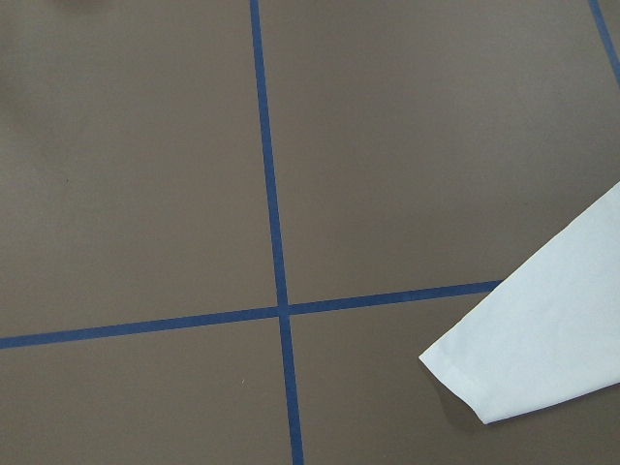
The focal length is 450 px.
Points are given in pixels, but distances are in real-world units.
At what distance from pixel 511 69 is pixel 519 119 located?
0.063 metres

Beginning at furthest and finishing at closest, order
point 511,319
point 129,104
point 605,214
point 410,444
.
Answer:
point 129,104
point 605,214
point 511,319
point 410,444

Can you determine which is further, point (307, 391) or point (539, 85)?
point (539, 85)

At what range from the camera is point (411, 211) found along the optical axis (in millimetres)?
458

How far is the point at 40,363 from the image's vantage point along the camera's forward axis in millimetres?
417

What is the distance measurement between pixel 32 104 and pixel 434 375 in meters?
0.505

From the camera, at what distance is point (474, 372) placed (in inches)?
16.32

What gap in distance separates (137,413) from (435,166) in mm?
375

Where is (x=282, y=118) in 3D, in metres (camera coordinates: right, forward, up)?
(-0.030, 0.487, 0.126)

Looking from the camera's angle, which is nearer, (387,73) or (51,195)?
(51,195)

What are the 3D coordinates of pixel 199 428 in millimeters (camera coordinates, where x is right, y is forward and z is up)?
(-99, 402, -173)

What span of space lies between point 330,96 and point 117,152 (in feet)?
0.773

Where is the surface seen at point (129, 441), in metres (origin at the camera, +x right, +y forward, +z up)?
(-0.161, 0.399, -0.183)

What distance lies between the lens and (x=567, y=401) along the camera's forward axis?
0.408 m

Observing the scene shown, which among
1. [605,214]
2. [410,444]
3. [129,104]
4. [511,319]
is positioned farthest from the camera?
[129,104]

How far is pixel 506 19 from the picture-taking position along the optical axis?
52.2 cm

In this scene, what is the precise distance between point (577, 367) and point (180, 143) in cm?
44.8

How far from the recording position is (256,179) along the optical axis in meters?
0.467

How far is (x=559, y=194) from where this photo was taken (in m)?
0.463

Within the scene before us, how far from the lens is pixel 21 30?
20.38 inches

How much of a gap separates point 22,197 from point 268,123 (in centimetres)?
26.5

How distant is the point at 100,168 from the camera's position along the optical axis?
47.1 centimetres
